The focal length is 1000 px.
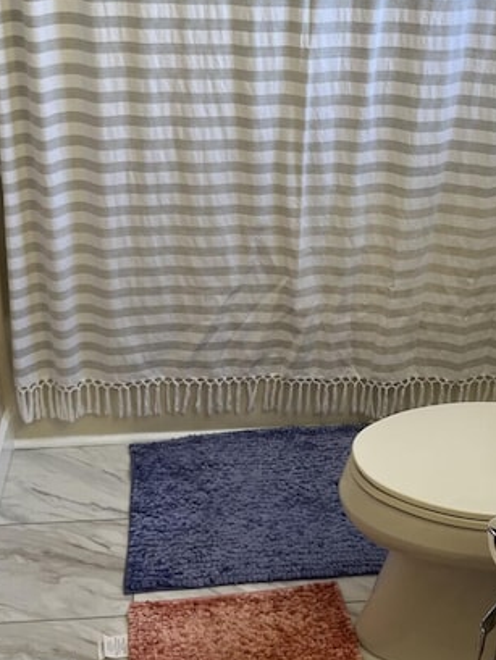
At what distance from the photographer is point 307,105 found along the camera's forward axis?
2.20 meters

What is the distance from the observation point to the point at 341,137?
7.40 feet

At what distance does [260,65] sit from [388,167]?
0.38 metres

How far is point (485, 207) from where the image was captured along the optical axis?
235 cm

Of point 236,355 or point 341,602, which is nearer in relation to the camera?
point 341,602

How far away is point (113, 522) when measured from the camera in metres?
2.33

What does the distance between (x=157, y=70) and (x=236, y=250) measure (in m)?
0.46

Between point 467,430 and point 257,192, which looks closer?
point 467,430

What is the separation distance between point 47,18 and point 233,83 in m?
0.41

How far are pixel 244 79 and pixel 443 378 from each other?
36.1 inches

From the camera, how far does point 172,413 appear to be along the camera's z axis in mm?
2589

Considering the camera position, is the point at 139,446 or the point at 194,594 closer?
the point at 194,594

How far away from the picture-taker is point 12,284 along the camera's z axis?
2.30 m

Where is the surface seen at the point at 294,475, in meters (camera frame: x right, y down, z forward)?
(0.12, 0.36, 2.47)

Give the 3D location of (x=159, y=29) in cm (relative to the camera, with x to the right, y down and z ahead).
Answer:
(-19, -63, 210)

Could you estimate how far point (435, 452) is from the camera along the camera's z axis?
6.12ft

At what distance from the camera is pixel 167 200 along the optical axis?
2.27 meters

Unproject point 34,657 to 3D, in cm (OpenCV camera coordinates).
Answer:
(-42, 65, 198)

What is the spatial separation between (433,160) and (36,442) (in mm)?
1213

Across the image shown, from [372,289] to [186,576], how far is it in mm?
812

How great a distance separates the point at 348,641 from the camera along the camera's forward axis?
6.60 feet
